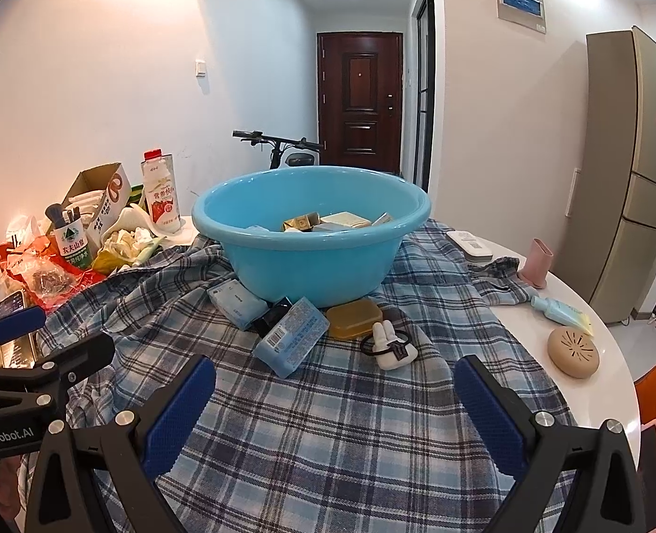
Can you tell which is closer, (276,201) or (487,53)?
(276,201)

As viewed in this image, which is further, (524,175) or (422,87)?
(422,87)

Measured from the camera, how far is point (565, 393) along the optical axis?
20.7cm

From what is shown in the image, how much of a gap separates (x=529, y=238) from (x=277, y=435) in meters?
1.892

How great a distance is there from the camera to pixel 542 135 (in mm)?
1188

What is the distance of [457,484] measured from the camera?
0.155 metres

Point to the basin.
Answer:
(311, 256)

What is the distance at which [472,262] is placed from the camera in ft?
1.435

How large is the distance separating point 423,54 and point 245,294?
3.028 meters

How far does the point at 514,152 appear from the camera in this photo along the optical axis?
128.8cm

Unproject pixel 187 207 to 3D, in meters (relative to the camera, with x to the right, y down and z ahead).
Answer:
(-0.708, -0.302, 1.315)

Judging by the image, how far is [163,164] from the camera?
513mm

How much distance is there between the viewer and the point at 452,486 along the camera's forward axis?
0.509ft

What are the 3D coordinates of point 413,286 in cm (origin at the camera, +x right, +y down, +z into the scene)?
(11.5, 2.7, 37.6)

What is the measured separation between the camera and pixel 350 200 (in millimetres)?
476

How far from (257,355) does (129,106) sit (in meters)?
1.138

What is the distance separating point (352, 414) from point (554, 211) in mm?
1890

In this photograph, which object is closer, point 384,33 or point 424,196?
point 424,196
